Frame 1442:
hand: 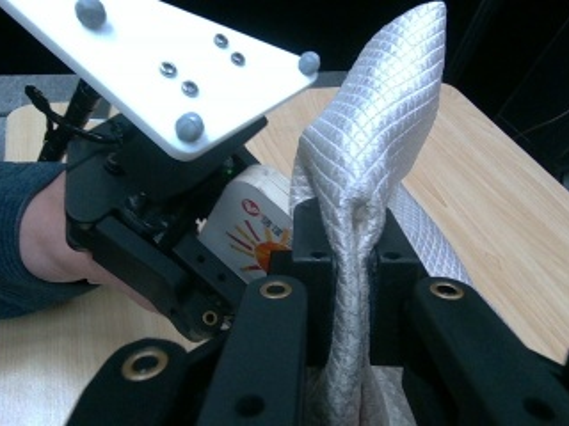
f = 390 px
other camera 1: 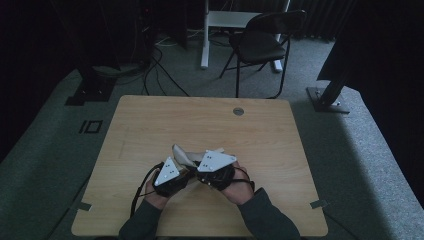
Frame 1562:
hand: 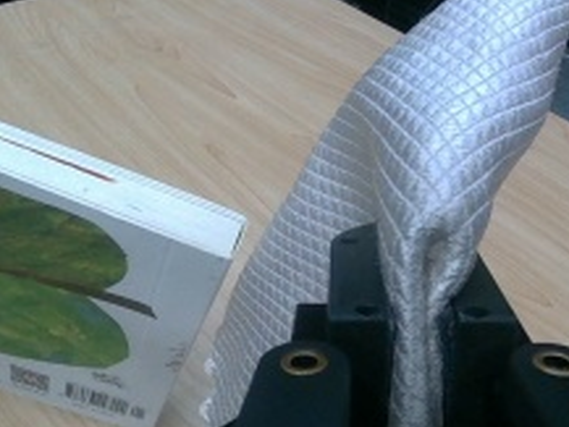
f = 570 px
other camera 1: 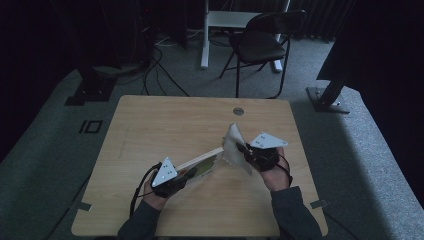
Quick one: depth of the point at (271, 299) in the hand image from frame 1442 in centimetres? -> 6.9 centimeters
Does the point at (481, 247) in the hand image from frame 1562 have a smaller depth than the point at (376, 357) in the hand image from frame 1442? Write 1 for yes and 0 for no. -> 0
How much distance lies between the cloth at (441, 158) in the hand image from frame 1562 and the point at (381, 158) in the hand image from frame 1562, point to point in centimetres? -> 1.3 centimeters
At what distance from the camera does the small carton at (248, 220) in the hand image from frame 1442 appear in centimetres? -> 12.3 centimeters
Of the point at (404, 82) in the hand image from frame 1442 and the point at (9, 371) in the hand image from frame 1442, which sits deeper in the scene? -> the point at (9, 371) in the hand image from frame 1442
